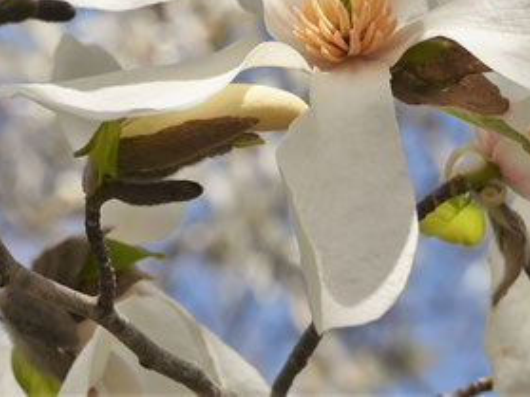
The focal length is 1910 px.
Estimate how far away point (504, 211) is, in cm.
30.6
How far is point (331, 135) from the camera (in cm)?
27.1
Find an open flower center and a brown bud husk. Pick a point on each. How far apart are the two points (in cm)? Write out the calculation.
Open flower center: at (342, 18), depth ≈ 29.3 cm
Brown bud husk: at (449, 82), depth ≈ 28.7 cm
Gap across the image ≈ 1.8 cm
Depth gap = 29.3 - 28.7 = 0.6 cm
Straight-line distance = sqrt(gap across the image^2 + depth gap^2) = sqrt(1.8^2 + 0.6^2) = 1.9 cm
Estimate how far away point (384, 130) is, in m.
0.270
